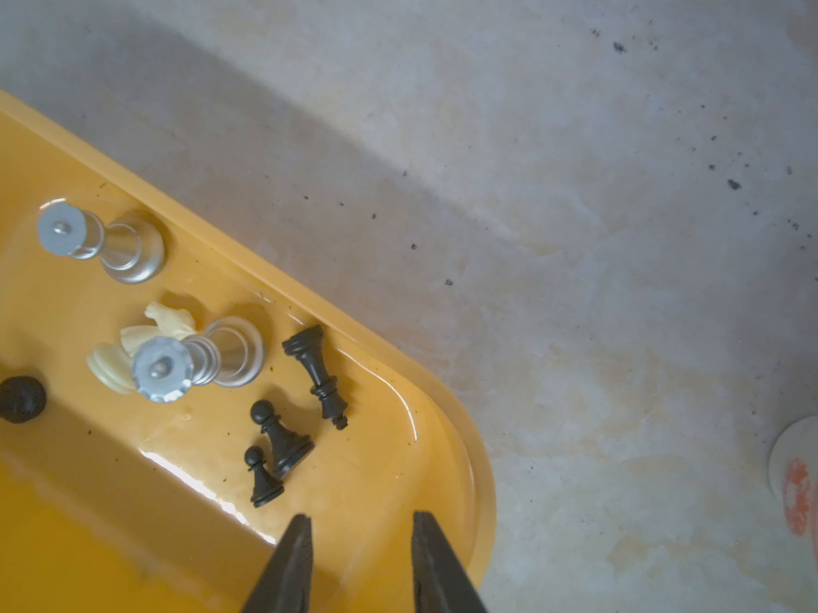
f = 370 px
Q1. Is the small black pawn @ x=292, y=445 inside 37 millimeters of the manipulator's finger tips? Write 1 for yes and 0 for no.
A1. 0

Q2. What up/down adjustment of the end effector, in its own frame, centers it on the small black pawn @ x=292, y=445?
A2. 41 millimeters down

